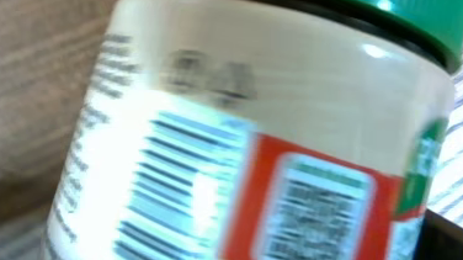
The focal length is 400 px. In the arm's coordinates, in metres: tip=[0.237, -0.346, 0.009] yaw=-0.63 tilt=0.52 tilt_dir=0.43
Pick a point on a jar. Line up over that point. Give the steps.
Jar: pixel (261, 123)
Going straight down, the gripper lands at: (175, 217)
Error right in the picture ≈ 0.002 m
Error up in the picture ≈ 0.028 m
Picture right, in the arm's axes = (cos(yaw), sin(yaw)) = (cos(-0.63), sin(-0.63)) = (0.808, -0.589)
Picture up, in the arm's axes = (-sin(yaw), cos(yaw)) = (0.589, 0.808)
Move = error right · picture right + error up · picture up = 0.002 · (0.808, -0.589) + 0.028 · (0.589, 0.808) = (0.018, 0.021) m
Goal = tip + move = (0.237, -0.346) + (0.018, 0.021) = (0.255, -0.325) m
Length of the move = √(0.018² + 0.021²) = 0.028 m
Lined up before moving (within 0.02 m)? 0.028 ≥ 0.02, so no
